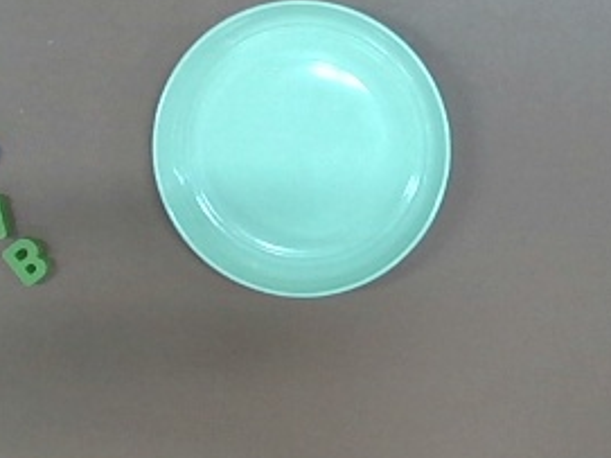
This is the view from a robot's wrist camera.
Judging by the image, how wide do you think the green plate is?
A) 47.4 cm
B) 30.8 cm
C) 20.0 cm
D) 73.0 cm
C
Guess how far the green plate is from the lens.
A) 42.3 cm
B) 85.3 cm
C) 60.1 cm
D) 121.2 cm
C
